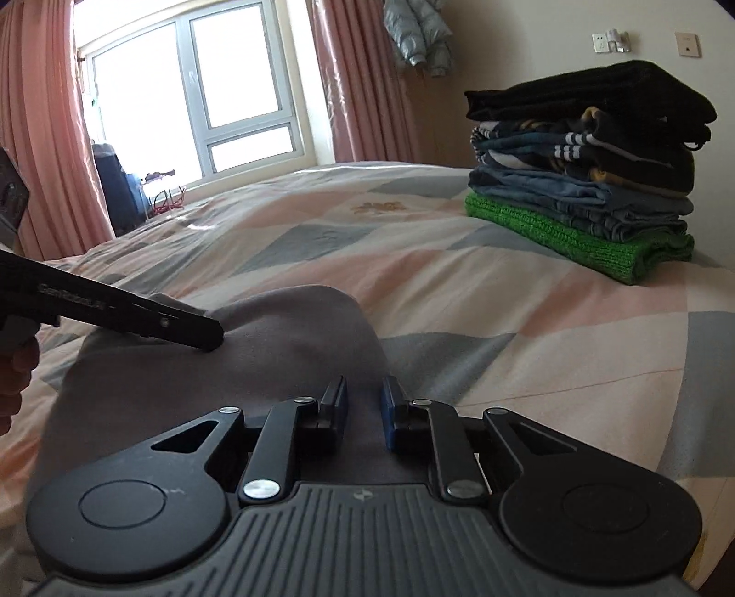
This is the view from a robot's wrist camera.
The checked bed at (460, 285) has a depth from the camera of 273mm.
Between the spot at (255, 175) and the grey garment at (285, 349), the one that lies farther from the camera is the spot at (255, 175).
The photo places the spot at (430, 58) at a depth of 1437mm.
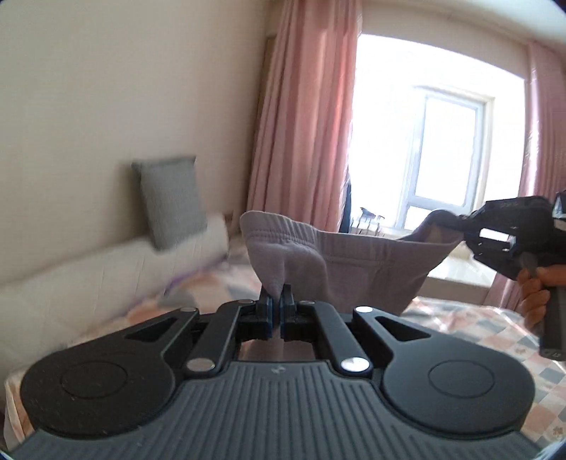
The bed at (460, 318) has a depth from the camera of 1069mm.
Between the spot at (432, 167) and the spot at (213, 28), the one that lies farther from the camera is the spot at (432, 167).
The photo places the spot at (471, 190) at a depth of 2184mm.
